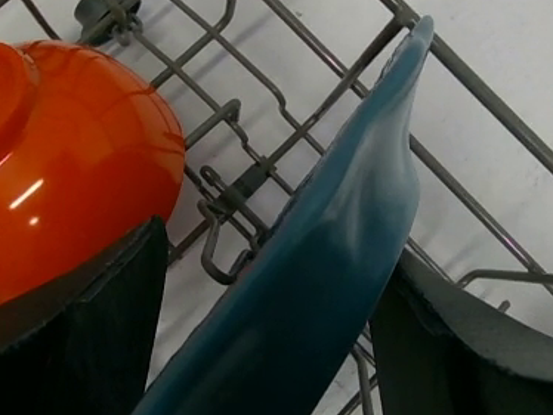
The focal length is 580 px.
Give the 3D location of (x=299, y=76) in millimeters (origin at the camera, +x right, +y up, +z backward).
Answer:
(13, 74, -323)

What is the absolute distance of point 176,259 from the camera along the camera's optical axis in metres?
0.299

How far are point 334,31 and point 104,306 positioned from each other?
0.263 meters

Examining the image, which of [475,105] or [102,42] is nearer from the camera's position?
[102,42]

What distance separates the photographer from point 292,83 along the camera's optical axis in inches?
12.66

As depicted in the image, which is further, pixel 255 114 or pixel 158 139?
pixel 255 114

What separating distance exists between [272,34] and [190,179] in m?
0.097

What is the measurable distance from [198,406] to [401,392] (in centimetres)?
4.3

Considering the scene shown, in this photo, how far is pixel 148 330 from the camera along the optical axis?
0.443 feet

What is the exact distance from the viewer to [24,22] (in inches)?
11.79

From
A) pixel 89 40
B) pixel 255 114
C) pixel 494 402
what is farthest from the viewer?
pixel 255 114

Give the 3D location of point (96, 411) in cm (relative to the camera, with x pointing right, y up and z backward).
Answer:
(-3.1, -3.5, -10.1)

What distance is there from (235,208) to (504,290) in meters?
0.163

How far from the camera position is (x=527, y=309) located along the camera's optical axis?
33.0 cm

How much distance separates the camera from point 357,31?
0.331 meters

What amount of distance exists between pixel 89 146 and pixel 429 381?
14.6cm

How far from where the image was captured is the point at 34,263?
0.192m

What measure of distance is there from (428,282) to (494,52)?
0.280 metres

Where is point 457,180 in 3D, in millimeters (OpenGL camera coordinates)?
(104, 15, -330)

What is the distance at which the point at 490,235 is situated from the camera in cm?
33.1

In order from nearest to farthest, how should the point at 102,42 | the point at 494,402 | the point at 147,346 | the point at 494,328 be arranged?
the point at 494,402, the point at 494,328, the point at 147,346, the point at 102,42

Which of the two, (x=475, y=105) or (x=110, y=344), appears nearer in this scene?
(x=110, y=344)

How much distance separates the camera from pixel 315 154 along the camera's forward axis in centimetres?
31.8
